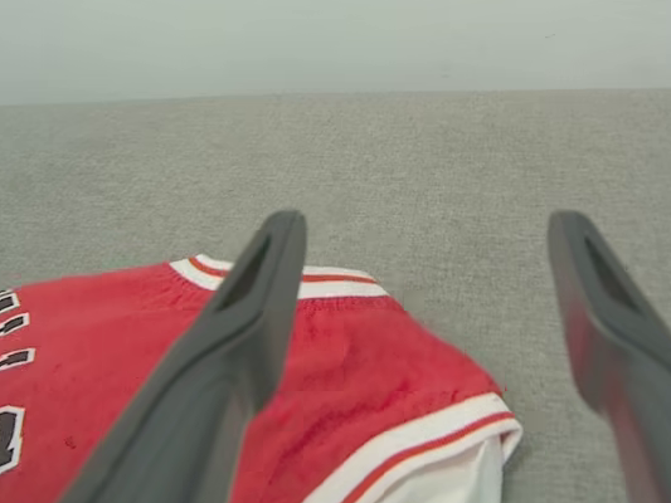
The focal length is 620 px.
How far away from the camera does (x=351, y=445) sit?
0.23 m

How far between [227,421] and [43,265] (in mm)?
329

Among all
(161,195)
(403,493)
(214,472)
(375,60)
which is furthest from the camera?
(375,60)

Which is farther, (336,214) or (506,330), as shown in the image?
(336,214)

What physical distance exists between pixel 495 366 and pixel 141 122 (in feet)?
1.23

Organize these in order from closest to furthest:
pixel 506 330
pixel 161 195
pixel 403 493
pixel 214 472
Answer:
pixel 214 472 < pixel 403 493 < pixel 506 330 < pixel 161 195

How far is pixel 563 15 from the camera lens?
548mm

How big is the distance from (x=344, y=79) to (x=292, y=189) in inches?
12.48

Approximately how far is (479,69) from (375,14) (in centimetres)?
11.9

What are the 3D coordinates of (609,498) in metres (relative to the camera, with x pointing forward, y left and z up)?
(0.208, -0.094, -0.086)

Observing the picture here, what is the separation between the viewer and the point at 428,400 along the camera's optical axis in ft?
0.76

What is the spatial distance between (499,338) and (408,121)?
0.22 meters

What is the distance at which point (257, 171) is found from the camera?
404 millimetres

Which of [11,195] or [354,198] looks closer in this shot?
[354,198]

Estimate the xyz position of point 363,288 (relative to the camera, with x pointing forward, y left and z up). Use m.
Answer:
(0.285, -0.013, -0.017)

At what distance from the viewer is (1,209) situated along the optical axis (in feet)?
1.41

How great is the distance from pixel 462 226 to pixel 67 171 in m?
0.29

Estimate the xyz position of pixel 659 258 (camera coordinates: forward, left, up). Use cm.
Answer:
(27.9, -15.5, -0.4)

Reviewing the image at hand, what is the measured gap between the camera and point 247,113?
496 mm

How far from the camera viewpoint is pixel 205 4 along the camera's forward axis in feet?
2.13

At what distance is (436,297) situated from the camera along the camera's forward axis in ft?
0.95

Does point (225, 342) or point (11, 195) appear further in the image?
point (11, 195)

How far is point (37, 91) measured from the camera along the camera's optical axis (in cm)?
79.7
